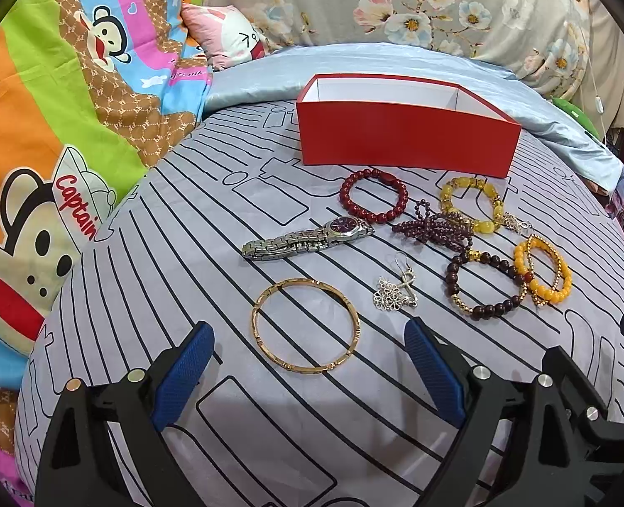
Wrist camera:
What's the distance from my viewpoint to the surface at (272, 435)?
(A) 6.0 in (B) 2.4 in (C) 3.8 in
C
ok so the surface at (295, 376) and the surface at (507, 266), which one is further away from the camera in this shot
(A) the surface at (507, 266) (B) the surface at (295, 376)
A
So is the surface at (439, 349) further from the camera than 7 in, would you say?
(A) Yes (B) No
B
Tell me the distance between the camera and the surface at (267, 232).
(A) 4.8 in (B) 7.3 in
B
